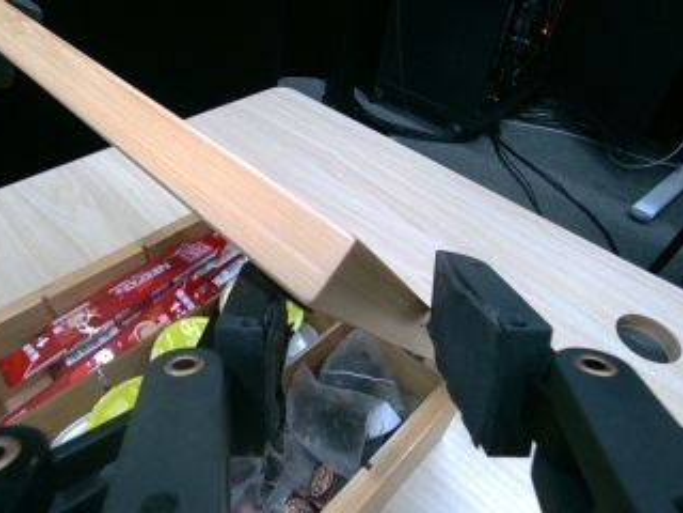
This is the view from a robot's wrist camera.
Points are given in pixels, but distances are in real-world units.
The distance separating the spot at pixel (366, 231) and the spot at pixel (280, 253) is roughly 38.8 centimetres.
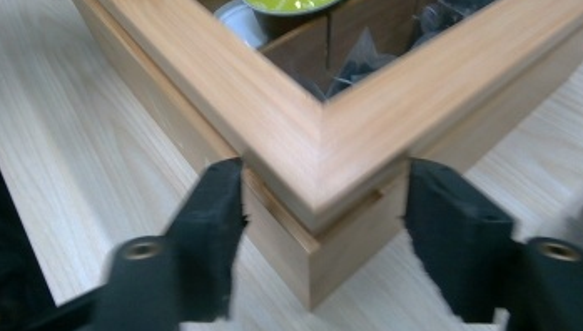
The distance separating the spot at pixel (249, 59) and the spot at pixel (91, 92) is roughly 19.0 centimetres.
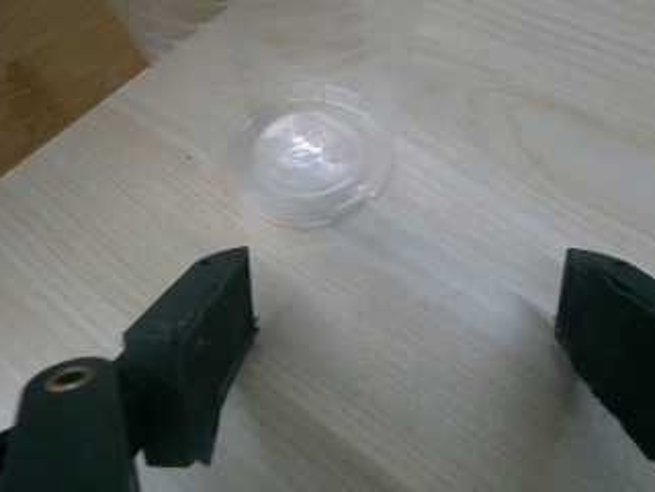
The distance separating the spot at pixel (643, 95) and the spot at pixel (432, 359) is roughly 11.2 centimetres.
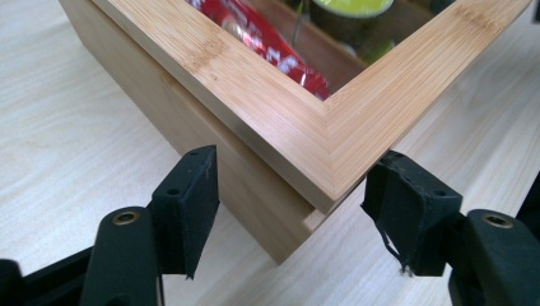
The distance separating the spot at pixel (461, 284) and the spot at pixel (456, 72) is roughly 6.5 centimetres.
